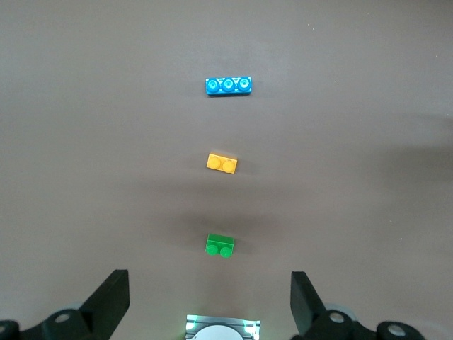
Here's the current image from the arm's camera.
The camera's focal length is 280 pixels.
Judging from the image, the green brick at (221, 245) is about 0.06 m long.
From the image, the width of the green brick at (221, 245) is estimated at 0.04 m.
